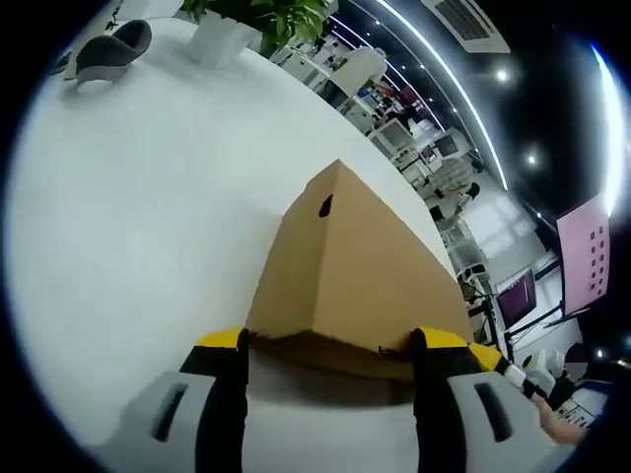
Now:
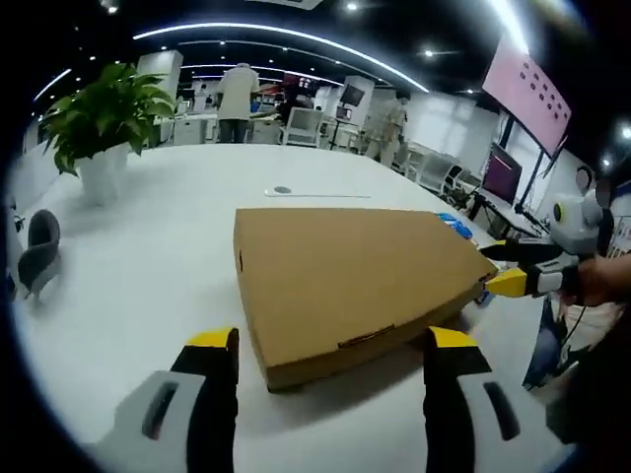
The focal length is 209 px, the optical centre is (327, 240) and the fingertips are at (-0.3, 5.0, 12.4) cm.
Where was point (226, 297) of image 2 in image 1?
[261, 224]
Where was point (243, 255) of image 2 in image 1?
[331, 203]
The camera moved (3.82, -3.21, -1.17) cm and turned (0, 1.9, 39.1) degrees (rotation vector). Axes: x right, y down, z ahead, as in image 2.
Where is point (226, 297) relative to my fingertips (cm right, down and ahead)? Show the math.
Match in image 1: (261, 224)
Lens distortion: too large to triangulate
Depth ≈ 20.8 cm
Right of the camera ≈ -11.3 cm
Down from the camera ≈ 6.4 cm
From the fingertips = (right, down, depth) - fingertips = (-11.3, 6.4, 20.8) - (-0.3, 5.0, 12.4) = (-11.0, 1.4, 8.4) cm
Would closing now pinch that exact spot? no
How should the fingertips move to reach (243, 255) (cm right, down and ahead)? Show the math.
Match in image 1: (331, 203)
Lens distortion: too large to triangulate
Depth ≈ 13.5 cm
Right of the camera ≈ -5.8 cm
Down from the camera ≈ 1.1 cm
From the fingertips = (right, down, depth) - fingertips = (-5.8, 1.1, 13.5) - (-0.3, 5.0, 12.4) = (-5.5, -3.9, 1.1) cm
Would closing now pinch that exact spot? no
